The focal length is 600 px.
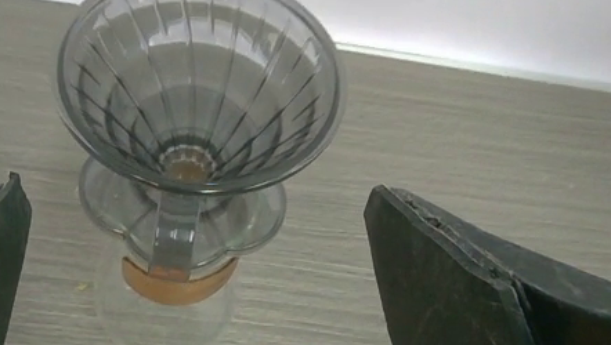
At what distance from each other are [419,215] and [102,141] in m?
0.114

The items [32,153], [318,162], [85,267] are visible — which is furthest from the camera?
[318,162]

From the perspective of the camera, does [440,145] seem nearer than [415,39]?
Yes

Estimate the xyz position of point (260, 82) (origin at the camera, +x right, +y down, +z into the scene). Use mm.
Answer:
(-19, -38, 249)

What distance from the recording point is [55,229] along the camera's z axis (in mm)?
377

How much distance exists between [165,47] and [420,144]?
0.296 m

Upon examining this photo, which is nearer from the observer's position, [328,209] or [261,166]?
[261,166]

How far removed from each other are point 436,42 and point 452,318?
482 mm

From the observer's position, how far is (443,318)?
11.2 cm

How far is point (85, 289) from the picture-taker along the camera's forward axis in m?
0.362

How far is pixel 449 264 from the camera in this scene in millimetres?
108

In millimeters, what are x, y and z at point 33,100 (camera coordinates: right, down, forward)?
(-205, -54, 425)

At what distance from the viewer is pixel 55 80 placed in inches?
7.61

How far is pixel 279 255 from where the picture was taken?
41.0 centimetres

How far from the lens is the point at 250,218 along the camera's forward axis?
25.8cm

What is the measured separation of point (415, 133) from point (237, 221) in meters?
0.278

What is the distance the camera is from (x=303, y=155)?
0.202 metres

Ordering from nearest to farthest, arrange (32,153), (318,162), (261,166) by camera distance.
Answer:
(261,166), (32,153), (318,162)

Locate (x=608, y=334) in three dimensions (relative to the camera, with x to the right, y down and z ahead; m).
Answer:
(0.032, 0.017, 0.070)

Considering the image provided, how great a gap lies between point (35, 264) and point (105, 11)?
8.29 inches

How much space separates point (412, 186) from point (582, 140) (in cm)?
17.3

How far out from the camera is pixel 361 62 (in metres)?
0.530

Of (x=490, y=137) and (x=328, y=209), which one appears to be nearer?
(x=328, y=209)
